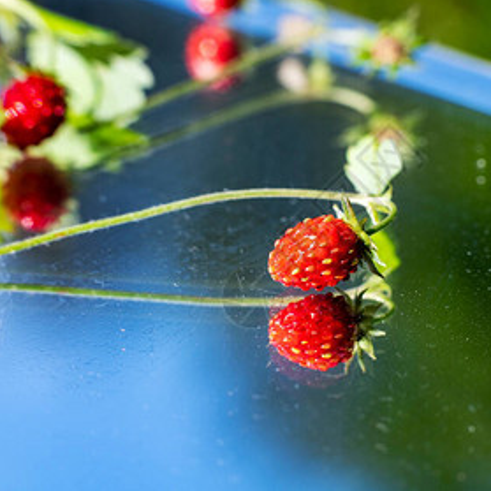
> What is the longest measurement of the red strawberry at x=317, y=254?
1.3 centimeters
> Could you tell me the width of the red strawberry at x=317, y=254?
0.9 centimeters
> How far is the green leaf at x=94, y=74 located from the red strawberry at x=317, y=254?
8.3 centimeters
